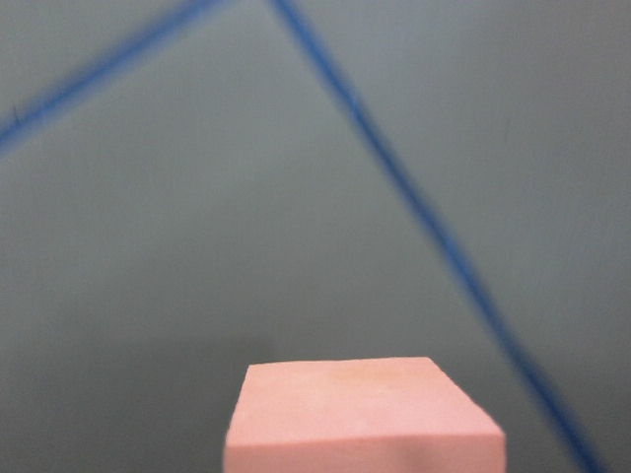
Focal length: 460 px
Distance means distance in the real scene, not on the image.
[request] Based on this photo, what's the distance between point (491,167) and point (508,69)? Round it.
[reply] 6 centimetres
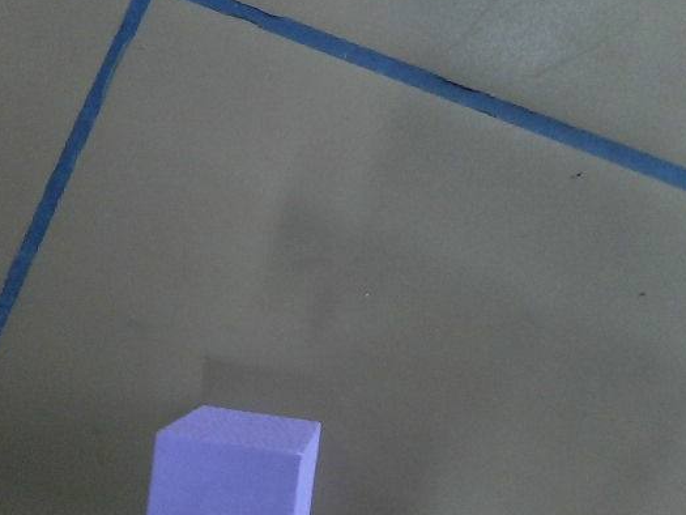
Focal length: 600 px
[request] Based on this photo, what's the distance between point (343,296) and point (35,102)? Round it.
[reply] 19 centimetres
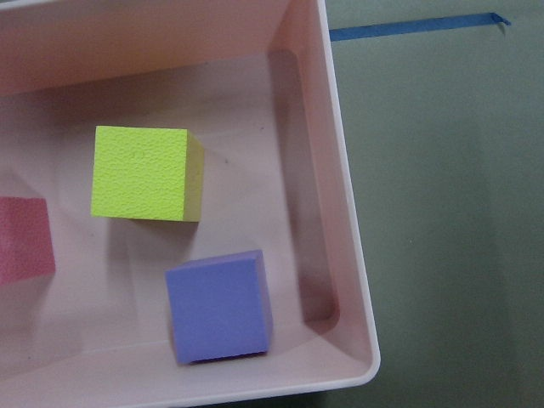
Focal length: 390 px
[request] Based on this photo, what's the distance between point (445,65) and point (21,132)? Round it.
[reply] 35 centimetres
